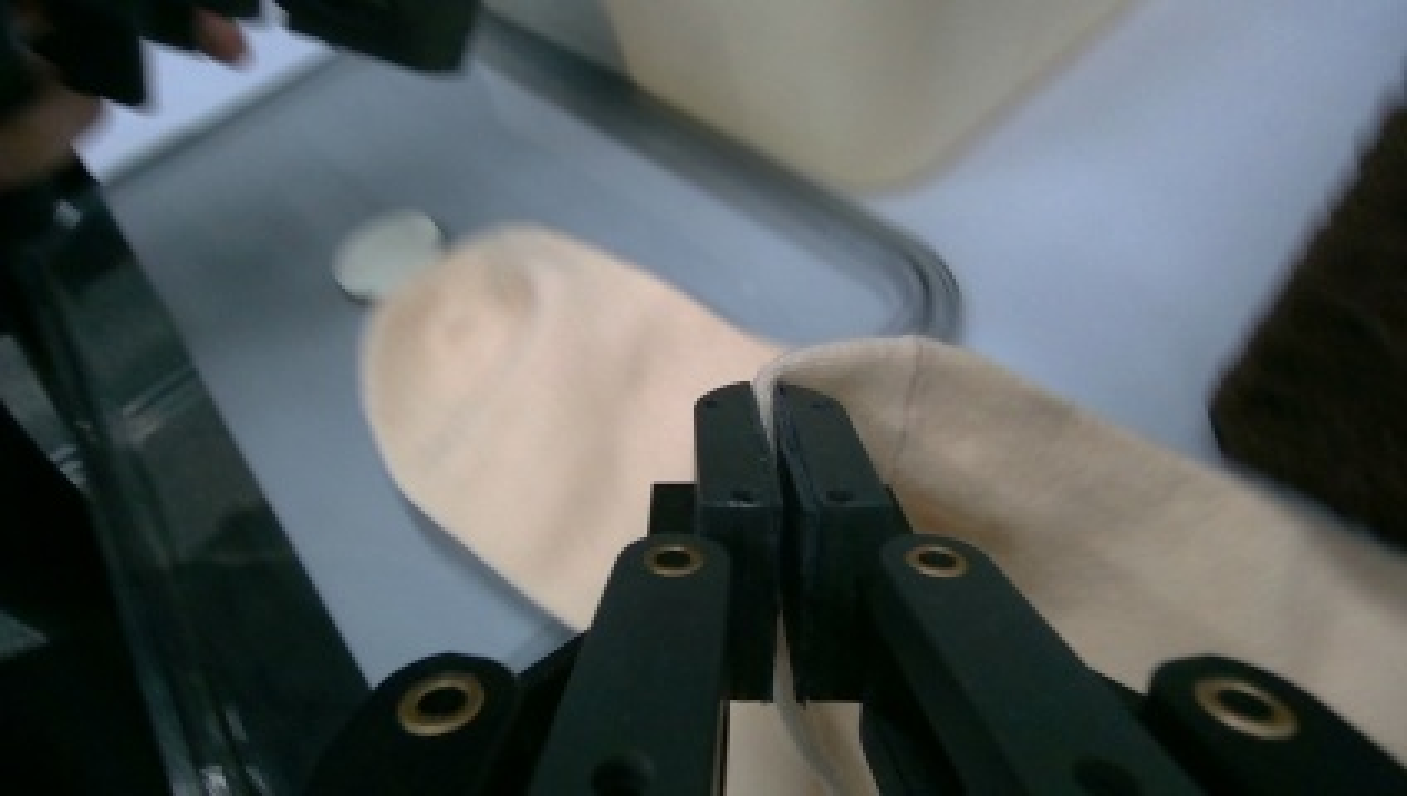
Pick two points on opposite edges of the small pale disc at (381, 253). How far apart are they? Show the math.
Physical size ≈ 3.5 cm
Opposite edges: (339, 285), (430, 219)
Size in pixels = √((430 − 339)² + (285 − 219)²) = 112 px
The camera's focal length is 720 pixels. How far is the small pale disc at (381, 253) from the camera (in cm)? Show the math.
Depth = focal length × physical size ÷ size in pixels = 720 × 3.5 ÷ 112 = 22.5 cm
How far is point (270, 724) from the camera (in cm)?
15.0
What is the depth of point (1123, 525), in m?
0.120
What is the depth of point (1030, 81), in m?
0.213
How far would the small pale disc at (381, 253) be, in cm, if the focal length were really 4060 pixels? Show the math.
Depth = focal length × physical size ÷ size in pixels = 4060 × 3.5 ÷ 112 = 126.9 cm
